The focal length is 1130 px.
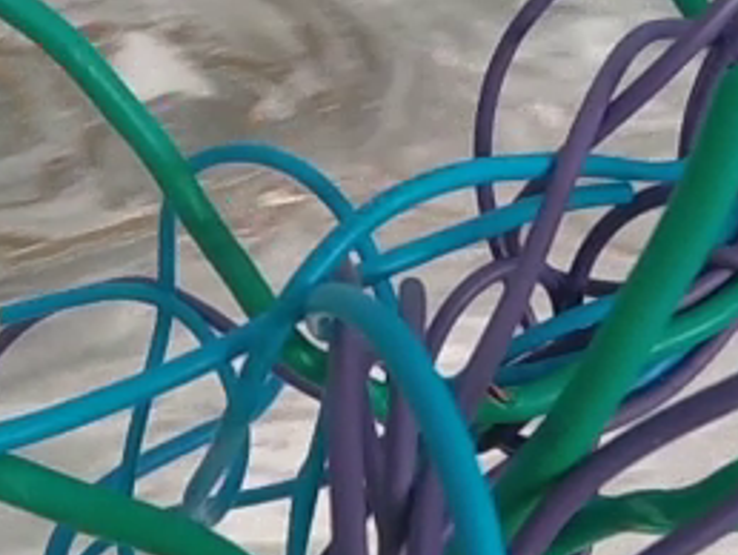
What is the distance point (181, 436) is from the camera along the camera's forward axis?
0.675ft

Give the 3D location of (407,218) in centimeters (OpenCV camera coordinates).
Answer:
(0.9, -1.3, 25.0)

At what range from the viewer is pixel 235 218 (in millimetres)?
230

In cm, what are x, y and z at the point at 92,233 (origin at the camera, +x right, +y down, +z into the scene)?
(-5.2, -0.8, 21.4)

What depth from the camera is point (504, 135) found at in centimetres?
27.5

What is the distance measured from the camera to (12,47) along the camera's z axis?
22.1 centimetres

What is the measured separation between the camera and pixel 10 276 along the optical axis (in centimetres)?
20.3

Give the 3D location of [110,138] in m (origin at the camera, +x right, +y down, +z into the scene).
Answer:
(-0.051, -0.027, 0.223)

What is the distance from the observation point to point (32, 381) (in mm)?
197

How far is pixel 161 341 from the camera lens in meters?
0.207

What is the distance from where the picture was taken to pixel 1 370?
0.641ft

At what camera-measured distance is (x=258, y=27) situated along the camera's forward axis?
252mm
